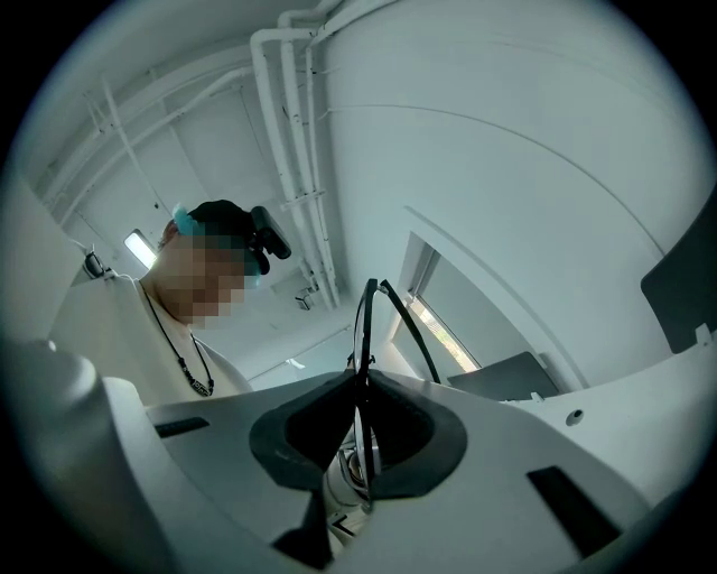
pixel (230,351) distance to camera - 223 cm
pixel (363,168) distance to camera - 103 cm
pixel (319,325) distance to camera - 273 cm
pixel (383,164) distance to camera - 85 cm
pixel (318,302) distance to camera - 293 cm
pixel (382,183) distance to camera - 94 cm
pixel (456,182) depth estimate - 55 cm
